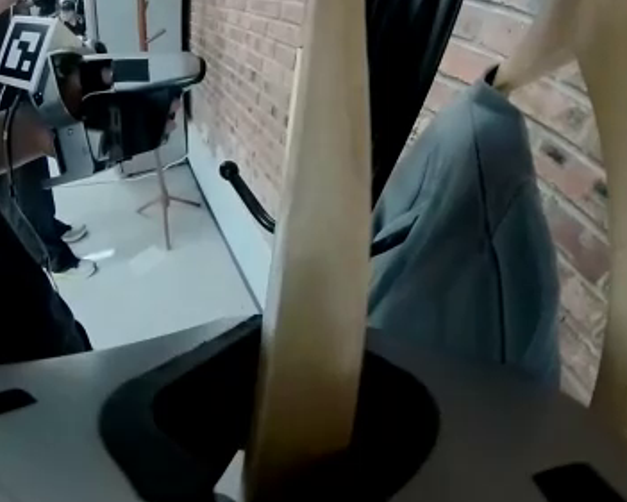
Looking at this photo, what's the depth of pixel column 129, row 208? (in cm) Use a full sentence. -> The depth of pixel column 129, row 208 is 144.6 centimeters.
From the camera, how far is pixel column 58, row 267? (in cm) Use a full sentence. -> The depth of pixel column 58, row 267 is 102.7 centimeters.
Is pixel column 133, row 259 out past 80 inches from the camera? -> no
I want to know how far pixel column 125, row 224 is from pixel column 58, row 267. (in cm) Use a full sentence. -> A straight line from pixel column 125, row 224 to pixel column 58, row 267 would be 46.1 centimeters long.
